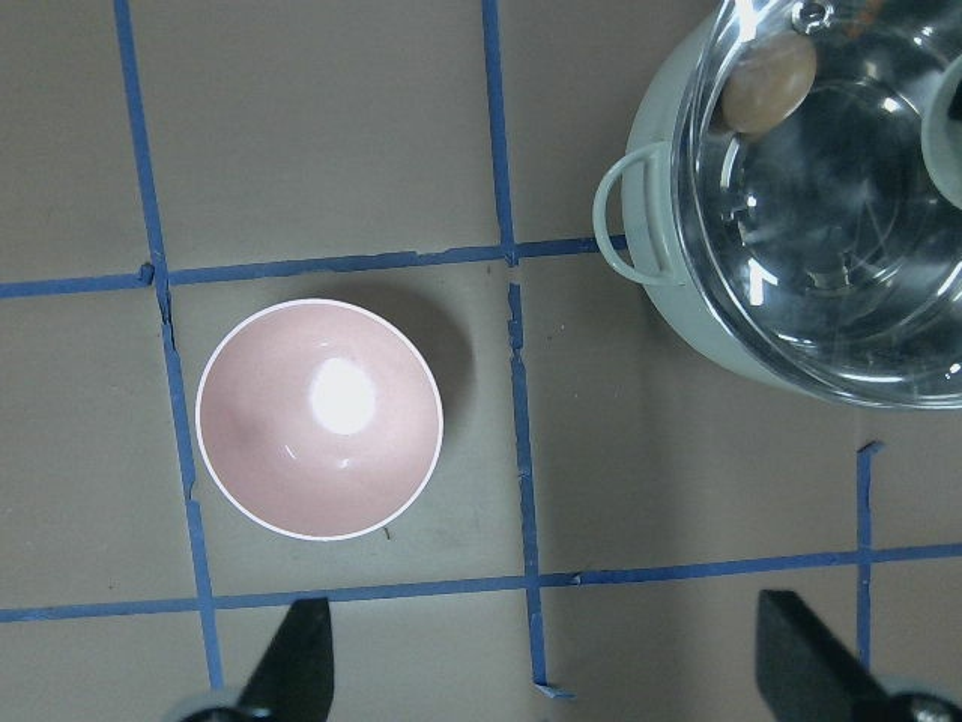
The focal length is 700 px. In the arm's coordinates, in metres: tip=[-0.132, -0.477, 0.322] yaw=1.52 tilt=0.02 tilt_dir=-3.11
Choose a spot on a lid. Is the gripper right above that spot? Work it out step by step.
Lid: at (822, 233)
Where the gripper would land: (507, 401)
Gap right in the image ≈ 0.194 m
Gap up in the image ≈ 0.107 m
Image right, in the arm's axes = (cos(yaw), sin(yaw)) = (cos(1.52), sin(1.52)) = (0.051, 0.999)
Image up, in the arm's axes = (-sin(yaw), cos(yaw)) = (-0.999, 0.051)
Move = gap right · image right + gap up · image up = 0.194 · (0.051, 0.999) + 0.107 · (-0.999, 0.051) = (-0.097, 0.199) m
Goal = tip + move = (-0.132, -0.477) + (-0.097, 0.199) = (-0.229, -0.278) m
Length of the move = √((-0.097)² + 0.199²) = 0.221 m
Lined up (within 0.02 m)? 0.221 ≥ 0.02, so no
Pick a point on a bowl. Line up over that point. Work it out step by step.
Bowl: at (319, 409)
Where the gripper would land: (507, 401)
Gap right in the image ≈ -0.129 m
Gap up in the image ≈ -0.003 m
Image right, in the arm's axes = (cos(yaw), sin(yaw)) = (cos(1.52), sin(1.52)) = (0.051, 0.999)
Image up, in the arm's axes = (-sin(yaw), cos(yaw)) = (-0.999, 0.051)
Move = gap right · image right + gap up · image up = -0.129 · (0.051, 0.999) + (-0.003) · (-0.999, 0.051) = (-0.004, -0.129) m
Goal = tip + move = (-0.132, -0.477) + (-0.004, -0.129) = (-0.136, -0.606) m
Length of the move = √((-0.004)² + (-0.129)²) = 0.129 m
Lined up before the move (within 0.02 m)? 0.129 ≥ 0.02, so no
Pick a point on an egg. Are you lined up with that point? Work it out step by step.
Egg: at (770, 81)
Where the gripper would land: (507, 401)
Gap right in the image ≈ 0.147 m
Gap up in the image ≈ 0.188 m
Image right, in the arm's axes = (cos(yaw), sin(yaw)) = (cos(1.52), sin(1.52)) = (0.051, 0.999)
Image up, in the arm's axes = (-sin(yaw), cos(yaw)) = (-0.999, 0.051)
Move = gap right · image right + gap up · image up = 0.147 · (0.051, 0.999) + 0.188 · (-0.999, 0.051) = (-0.180, 0.156) m
Goal = tip + move = (-0.132, -0.477) + (-0.180, 0.156) = (-0.312, -0.321) m
Length of the move = √((-0.180)² + 0.156²) = 0.238 m
Lined up (within 0.02 m)? 0.238 ≥ 0.02, so no
